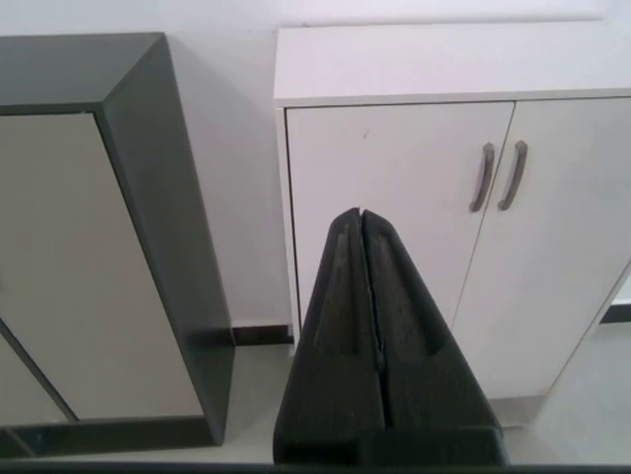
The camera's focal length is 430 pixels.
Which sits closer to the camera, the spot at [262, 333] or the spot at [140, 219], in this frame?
The spot at [140, 219]
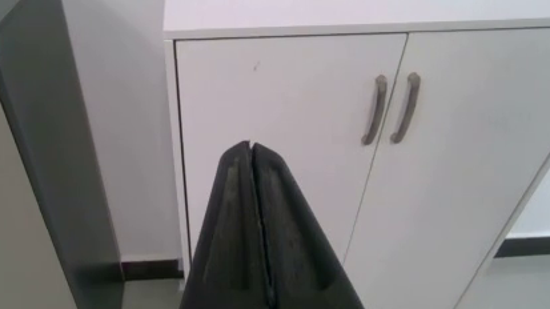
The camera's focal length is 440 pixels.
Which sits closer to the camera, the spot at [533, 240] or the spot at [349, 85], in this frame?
The spot at [349, 85]
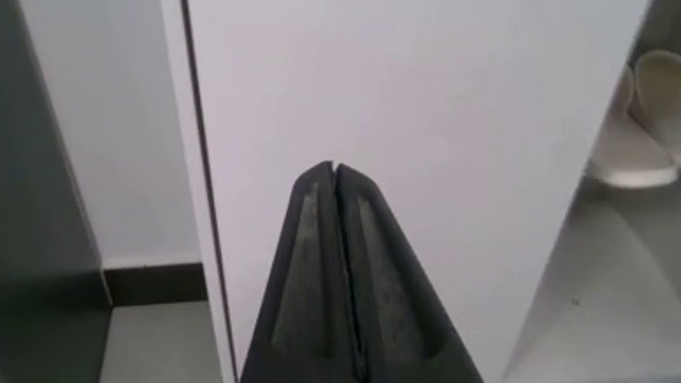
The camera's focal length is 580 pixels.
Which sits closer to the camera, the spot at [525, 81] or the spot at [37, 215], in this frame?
The spot at [525, 81]
